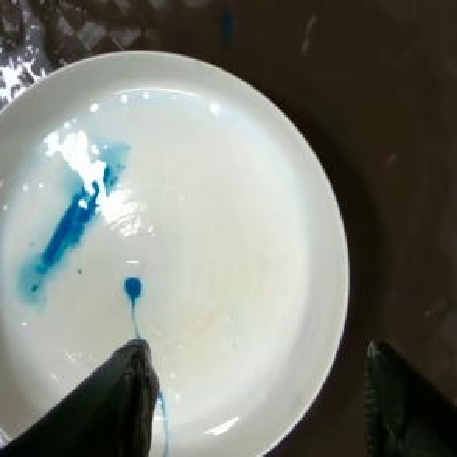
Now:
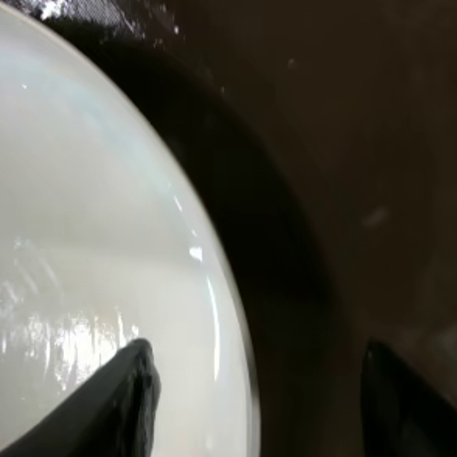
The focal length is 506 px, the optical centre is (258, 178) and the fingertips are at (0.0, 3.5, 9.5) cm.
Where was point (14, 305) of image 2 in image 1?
[182, 239]
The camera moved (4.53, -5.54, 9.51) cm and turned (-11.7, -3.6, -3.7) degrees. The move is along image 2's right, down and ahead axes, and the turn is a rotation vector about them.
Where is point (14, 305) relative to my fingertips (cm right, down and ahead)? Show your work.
In image 1: (182, 239)
Lens distortion: small
With the camera's turn undone = (182, 239) rotated by (11.7, 3.6, 3.7) degrees = (214, 131)
Disparity in x = 214 - 14 = 200 px
Pixels from centre = 214 - 258 = -44 px
Depth = (focal length * move right - pixels from centre * move ahead) / disparity = (506 * 4.53 - (-44) * 9.51) / 200 = (2292.18 - (-418.44)) / 200 = 2710.62 / 200 = 13.6 cm
Right of the camera = (x - centre x) * depth / focal length = (14 - 258) * 13.6 / 506 = -6.6 cm
Down from the camera = (y - centre y) * depth / focal length = (305 - 178) * 13.6 / 506 = 3.4 cm
Offset = (right, down, depth) - fingertips = (-6.6, 3.4, 13.6) - (0.0, 3.5, 9.5) = (-6.6, -0.1, 4.1) cm
Would closing now pinch that exact spot? no
